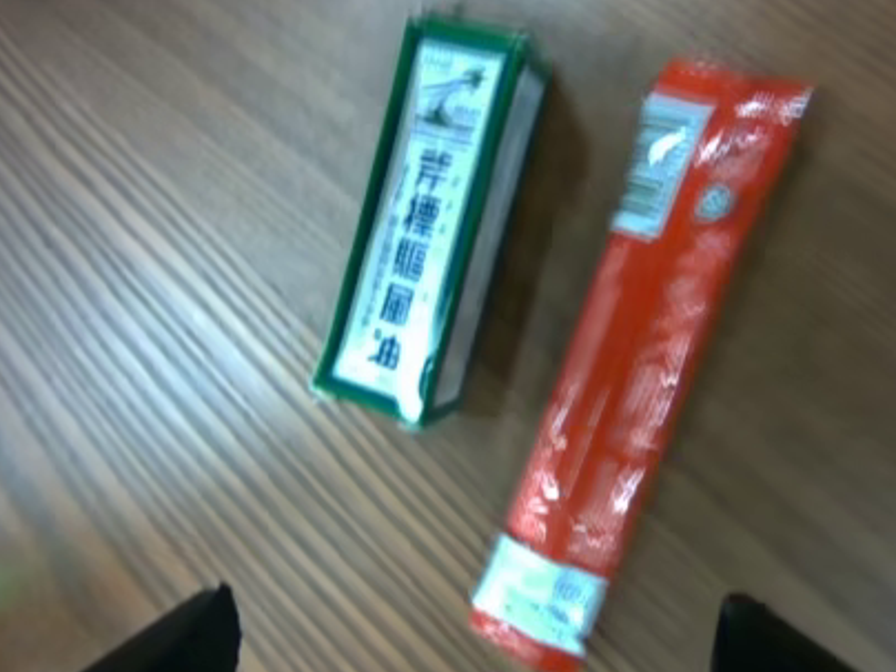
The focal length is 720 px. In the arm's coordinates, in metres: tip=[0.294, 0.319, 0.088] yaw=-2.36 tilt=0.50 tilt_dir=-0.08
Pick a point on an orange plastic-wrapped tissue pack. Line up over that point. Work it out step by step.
Orange plastic-wrapped tissue pack: at (719, 116)
Going straight down, the gripper lands at: (593, 485)
Offset right in the picture ~ 0.028 m
Offset up in the picture ~ 0.086 m
Picture right, in the arm's axes = (cos(yaw), sin(yaw)) = (cos(-2.36), sin(-2.36)) = (-0.710, -0.704)
Picture up, in the arm's axes = (-sin(yaw), cos(yaw)) = (0.704, -0.710)
Move = offset right * picture right + offset up * picture up = 0.028 * (-0.710, -0.704) + 0.086 * (0.704, -0.710) = (0.041, -0.081) m
Target = tip + move = (0.294, 0.319) + (0.041, -0.081) = (0.335, 0.238) m
Length of the move = sqrt(0.041**2 + (-0.081)**2) = 0.091 m
Lined up already (within 0.02 m)? 0.091 >= 0.02, so no
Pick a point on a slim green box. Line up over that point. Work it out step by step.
Slim green box: at (473, 74)
Going straight down, the gripper lands at: (593, 485)
Offset right in the picture ~ -0.024 m
Offset up in the picture ~ 0.096 m
Picture right, in the arm's axes = (cos(yaw), sin(yaw)) = (cos(-2.36), sin(-2.36)) = (-0.710, -0.704)
Picture up, in the arm's axes = (-sin(yaw), cos(yaw)) = (0.704, -0.710)
Move = offset right * picture right + offset up * picture up = -0.024 * (-0.710, -0.704) + 0.096 * (0.704, -0.710) = (0.085, -0.051) m
Target = tip + move = (0.294, 0.319) + (0.085, -0.051) = (0.379, 0.268) m
Length of the move = sqrt(0.085**2 + (-0.051)**2) = 0.099 m
Lined up already (within 0.02 m)? 0.099 >= 0.02, so no
